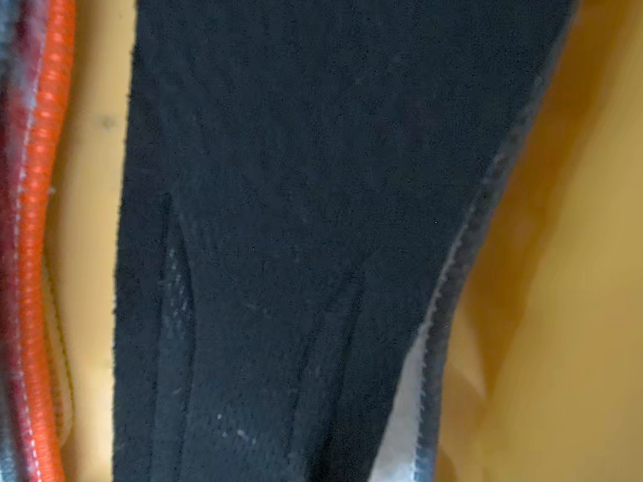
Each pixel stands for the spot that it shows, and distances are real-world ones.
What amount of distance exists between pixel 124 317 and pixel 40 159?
1.90 inches

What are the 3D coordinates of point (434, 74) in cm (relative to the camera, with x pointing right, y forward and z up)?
(1.9, 7.4, 2.6)

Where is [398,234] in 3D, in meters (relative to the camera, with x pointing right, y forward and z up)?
(0.014, 0.080, 0.001)

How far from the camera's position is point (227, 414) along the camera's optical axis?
98mm

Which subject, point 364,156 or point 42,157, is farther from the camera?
point 42,157

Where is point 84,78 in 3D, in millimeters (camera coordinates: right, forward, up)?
(-68, 126, 43)

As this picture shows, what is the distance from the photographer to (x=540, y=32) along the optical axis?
0.068m

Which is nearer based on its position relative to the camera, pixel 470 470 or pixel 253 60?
pixel 253 60

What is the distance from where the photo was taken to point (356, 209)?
0.081 metres

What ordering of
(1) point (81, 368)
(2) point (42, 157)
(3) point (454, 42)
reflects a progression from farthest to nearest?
(1) point (81, 368) > (2) point (42, 157) > (3) point (454, 42)

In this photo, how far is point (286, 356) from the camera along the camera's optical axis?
90 millimetres

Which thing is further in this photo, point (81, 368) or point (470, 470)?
point (81, 368)

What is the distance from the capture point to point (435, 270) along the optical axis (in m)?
0.079

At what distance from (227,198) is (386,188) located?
3.2cm

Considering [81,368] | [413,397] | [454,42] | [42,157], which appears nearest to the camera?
[454,42]

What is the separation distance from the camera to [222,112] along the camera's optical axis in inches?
3.35

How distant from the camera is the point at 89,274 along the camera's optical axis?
140mm

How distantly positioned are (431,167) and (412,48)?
19mm

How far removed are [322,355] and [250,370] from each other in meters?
0.018

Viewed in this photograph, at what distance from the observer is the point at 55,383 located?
0.142m

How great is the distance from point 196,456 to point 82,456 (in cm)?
8.3

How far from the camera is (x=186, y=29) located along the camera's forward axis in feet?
0.276

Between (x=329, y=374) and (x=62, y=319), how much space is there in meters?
0.106
